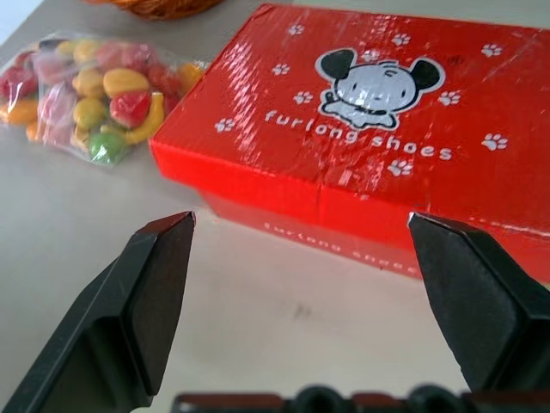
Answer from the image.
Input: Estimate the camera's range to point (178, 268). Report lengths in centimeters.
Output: About 8.8 centimeters
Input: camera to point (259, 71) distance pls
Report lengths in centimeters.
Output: About 19.9 centimeters
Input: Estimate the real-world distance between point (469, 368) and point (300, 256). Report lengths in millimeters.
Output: About 145 millimeters
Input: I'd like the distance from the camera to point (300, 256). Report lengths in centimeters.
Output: About 21.6 centimeters
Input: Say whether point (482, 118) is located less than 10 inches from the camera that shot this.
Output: Yes
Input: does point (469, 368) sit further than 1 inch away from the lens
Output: Yes
